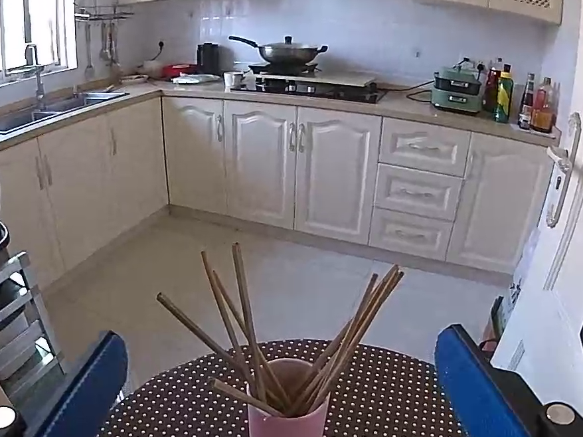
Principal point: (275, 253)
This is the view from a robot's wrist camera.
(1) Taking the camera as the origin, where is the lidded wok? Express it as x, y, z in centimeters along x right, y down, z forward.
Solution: (3.0, -87.0, 200.4)
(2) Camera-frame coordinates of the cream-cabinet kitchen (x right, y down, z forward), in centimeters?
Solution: (14.2, -25.2, 198.5)
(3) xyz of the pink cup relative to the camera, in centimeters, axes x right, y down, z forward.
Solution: (0.4, 20.5, 34.9)
